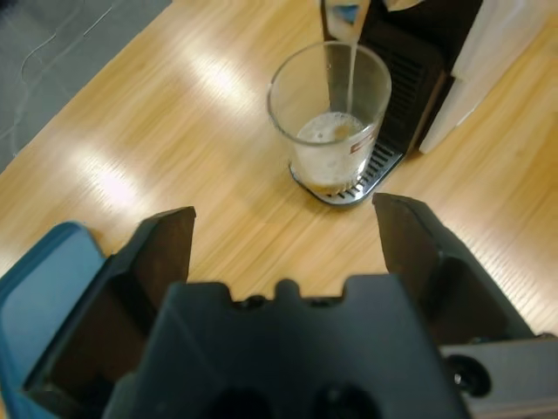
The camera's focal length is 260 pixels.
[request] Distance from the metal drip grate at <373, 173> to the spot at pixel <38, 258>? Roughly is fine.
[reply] 15 inches
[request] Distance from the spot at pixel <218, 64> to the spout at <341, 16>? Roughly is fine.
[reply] 10 inches
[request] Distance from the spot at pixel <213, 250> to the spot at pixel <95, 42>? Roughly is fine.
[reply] 82 inches
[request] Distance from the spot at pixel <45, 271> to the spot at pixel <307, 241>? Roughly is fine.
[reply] 12 inches
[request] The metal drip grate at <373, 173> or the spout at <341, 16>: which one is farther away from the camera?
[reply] the metal drip grate
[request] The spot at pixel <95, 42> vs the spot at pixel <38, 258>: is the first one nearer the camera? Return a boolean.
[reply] false
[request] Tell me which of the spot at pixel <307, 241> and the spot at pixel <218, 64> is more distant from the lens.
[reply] the spot at pixel <218, 64>
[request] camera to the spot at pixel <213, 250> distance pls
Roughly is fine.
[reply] 10 inches
